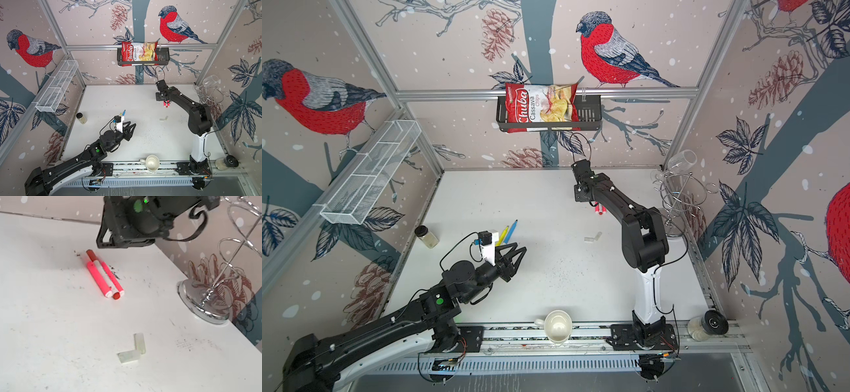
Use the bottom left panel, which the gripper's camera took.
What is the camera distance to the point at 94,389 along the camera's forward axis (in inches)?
14.10

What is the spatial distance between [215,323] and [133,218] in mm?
399

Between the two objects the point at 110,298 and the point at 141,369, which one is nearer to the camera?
the point at 141,369

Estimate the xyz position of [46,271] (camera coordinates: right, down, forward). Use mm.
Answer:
(-162, -41, 495)

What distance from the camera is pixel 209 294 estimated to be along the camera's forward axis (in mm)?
689

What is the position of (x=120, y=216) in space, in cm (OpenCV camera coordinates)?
(-1.4, -9.8, 35.0)

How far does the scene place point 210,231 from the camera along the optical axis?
79.5 centimetres

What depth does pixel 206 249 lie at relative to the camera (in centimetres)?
80.9

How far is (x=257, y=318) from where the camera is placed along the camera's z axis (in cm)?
72.2

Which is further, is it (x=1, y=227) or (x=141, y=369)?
(x=1, y=227)

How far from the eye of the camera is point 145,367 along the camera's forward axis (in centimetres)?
43.3

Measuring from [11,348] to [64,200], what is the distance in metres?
0.47

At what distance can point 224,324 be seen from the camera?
67.7 centimetres

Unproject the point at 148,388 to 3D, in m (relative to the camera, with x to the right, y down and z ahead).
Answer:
(0.027, 0.136, 0.405)

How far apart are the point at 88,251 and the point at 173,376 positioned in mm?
316

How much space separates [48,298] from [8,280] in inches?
2.79

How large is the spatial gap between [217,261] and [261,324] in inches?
8.15

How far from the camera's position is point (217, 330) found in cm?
63.9

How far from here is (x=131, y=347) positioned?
1.490ft

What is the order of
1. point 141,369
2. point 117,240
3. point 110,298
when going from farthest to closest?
point 110,298
point 141,369
point 117,240

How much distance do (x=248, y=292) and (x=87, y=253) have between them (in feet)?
1.49

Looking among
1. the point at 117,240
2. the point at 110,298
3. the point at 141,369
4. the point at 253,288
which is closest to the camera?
the point at 117,240
